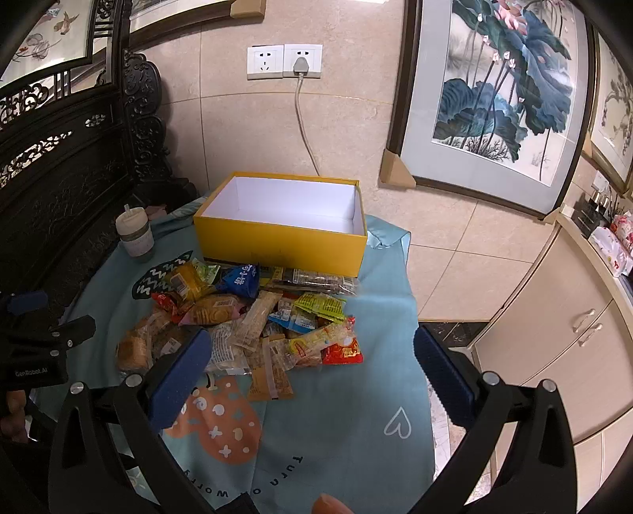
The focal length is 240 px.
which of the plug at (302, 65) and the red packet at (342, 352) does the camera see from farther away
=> the plug
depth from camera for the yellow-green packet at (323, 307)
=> 36.8 cm
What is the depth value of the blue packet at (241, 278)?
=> 40.7 cm
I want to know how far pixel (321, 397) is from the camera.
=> 30.7 cm
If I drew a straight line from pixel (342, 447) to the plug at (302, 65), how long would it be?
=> 68.0 cm
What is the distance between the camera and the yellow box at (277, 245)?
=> 43.1 cm
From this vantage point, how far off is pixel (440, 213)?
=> 63.5 cm
